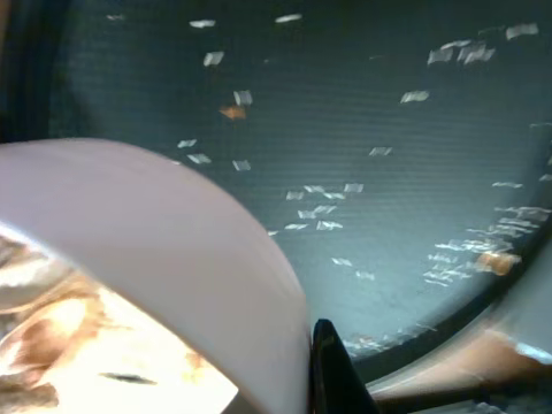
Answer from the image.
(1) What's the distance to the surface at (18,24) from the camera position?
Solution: About 15.1 cm.
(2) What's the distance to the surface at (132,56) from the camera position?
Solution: About 16.6 cm.
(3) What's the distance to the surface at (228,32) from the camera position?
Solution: About 17.1 cm.
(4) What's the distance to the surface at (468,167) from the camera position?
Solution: About 24.3 cm.
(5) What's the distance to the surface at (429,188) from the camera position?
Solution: About 24.1 cm.
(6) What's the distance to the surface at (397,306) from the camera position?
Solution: About 28.3 cm.
